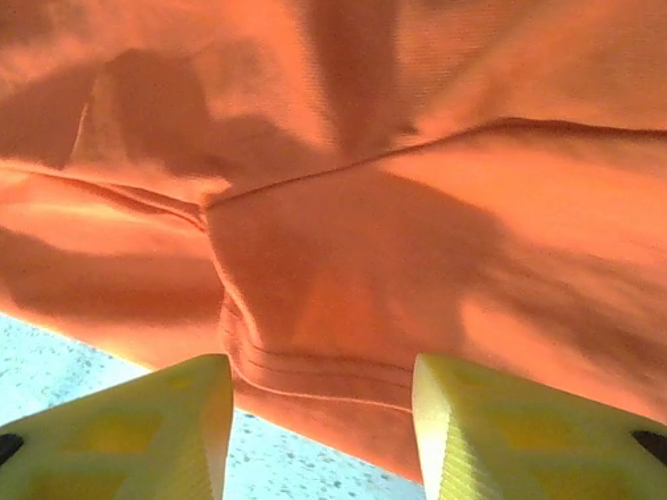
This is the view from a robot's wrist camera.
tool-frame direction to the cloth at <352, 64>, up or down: Up.
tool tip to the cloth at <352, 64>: 4.1 in.
